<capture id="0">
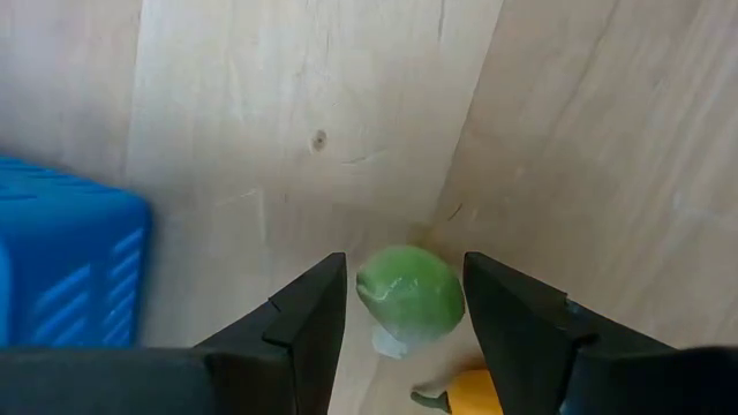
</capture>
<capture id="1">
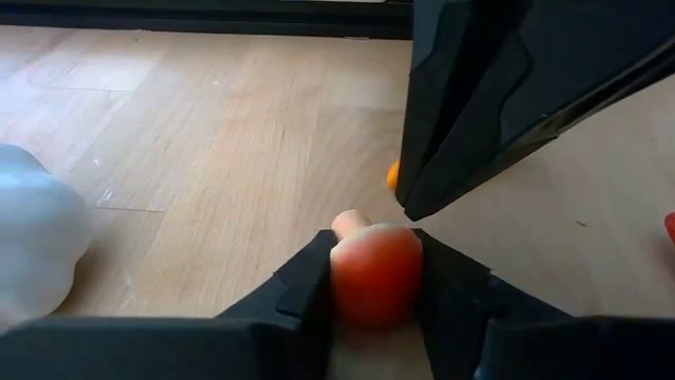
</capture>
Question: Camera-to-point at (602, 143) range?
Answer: That's 13.8cm.

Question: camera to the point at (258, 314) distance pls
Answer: Depth: 5.9cm.

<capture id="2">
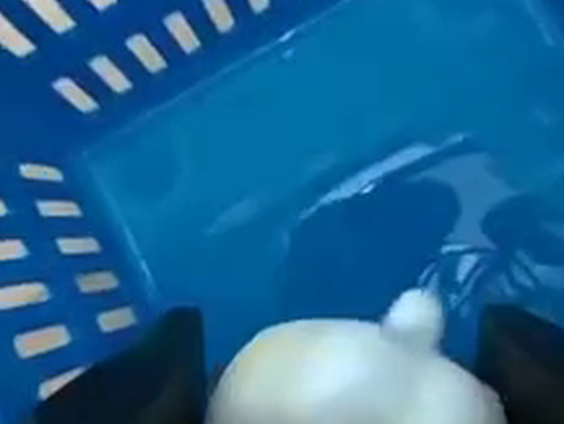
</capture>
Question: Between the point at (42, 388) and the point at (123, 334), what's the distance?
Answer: About 3.3cm, straight-line.

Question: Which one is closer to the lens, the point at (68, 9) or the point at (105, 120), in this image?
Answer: It looks like the point at (68, 9) is nearer.

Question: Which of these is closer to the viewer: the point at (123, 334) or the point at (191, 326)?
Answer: The point at (191, 326) is closer to the camera.

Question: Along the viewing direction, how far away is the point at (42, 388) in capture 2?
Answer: Looks like 10.9cm.

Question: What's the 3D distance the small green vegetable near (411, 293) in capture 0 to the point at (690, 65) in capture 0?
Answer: 9.2cm or so.

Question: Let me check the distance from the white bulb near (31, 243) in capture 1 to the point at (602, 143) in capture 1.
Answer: About 19.6cm apart.

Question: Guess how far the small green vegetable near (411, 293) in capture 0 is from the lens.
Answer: 9.2cm or so.

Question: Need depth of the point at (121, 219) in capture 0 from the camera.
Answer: 9.7cm, roughly.

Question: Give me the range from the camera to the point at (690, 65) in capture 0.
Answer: It's about 9.5cm away.

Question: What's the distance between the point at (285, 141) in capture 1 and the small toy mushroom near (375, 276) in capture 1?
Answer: Around 7.9cm, point to point.

